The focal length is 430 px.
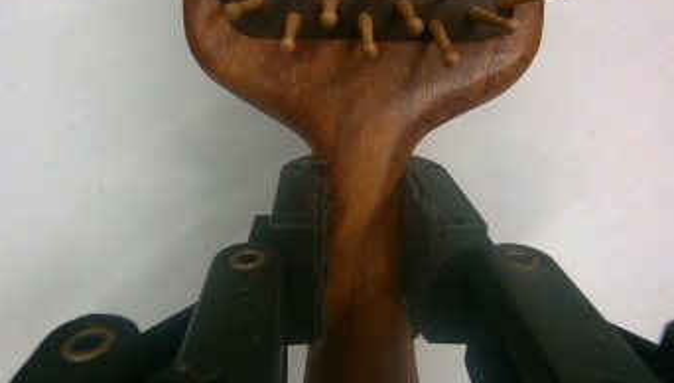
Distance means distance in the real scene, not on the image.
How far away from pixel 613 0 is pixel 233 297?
0.801ft

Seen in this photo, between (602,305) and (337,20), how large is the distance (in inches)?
5.88

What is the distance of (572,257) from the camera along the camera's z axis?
0.173 metres

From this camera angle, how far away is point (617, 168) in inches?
7.33

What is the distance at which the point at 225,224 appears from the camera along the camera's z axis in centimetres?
17.5

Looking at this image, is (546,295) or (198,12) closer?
(546,295)

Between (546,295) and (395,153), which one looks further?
(395,153)

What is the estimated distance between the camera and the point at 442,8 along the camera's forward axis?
0.091 meters

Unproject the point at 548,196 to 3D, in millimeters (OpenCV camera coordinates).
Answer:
(88, 2, 181)

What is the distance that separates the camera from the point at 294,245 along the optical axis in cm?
7.4

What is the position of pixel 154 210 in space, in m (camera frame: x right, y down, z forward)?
(-0.076, 0.008, 0.176)

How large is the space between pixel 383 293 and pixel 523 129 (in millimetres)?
135

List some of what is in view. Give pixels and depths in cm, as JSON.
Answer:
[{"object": "hairbrush", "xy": [361, 139], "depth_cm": 9.3}]

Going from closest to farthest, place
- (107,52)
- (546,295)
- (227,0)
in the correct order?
1. (546,295)
2. (227,0)
3. (107,52)

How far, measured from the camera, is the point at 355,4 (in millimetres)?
91

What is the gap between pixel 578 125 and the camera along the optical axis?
193mm

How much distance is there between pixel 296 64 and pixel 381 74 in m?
0.019

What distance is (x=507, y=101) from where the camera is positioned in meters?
0.196
